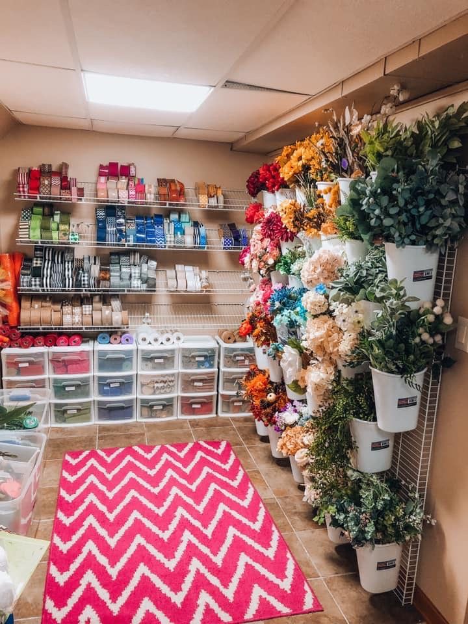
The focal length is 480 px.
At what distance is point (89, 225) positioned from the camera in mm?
4227

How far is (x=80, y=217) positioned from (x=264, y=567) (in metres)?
3.15

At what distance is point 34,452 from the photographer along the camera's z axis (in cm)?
259

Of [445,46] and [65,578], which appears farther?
[65,578]

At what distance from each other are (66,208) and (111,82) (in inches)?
75.2

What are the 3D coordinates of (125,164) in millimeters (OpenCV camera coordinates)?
(-963, -1308, 4238)

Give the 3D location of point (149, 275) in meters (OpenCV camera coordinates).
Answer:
(-0.74, -0.31, 4.18)

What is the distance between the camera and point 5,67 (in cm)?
228

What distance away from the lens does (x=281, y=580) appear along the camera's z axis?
2.48 meters

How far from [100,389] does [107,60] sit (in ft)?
8.95

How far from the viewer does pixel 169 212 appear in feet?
14.3

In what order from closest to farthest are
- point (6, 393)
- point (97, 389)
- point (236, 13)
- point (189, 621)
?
point (236, 13)
point (189, 621)
point (6, 393)
point (97, 389)

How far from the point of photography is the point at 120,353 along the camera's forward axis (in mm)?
4078

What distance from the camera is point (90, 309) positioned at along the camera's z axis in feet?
13.3

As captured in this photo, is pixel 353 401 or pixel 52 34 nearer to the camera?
pixel 52 34

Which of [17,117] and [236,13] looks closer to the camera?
[236,13]

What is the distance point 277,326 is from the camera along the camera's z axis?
9.45ft

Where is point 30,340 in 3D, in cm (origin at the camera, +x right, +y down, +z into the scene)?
(-167, 24, 392)

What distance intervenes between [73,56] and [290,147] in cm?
130

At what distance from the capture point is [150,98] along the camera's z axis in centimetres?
282

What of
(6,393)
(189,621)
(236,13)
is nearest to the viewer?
(236,13)

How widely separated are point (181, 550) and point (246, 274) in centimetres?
241

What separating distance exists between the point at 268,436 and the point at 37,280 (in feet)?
7.52
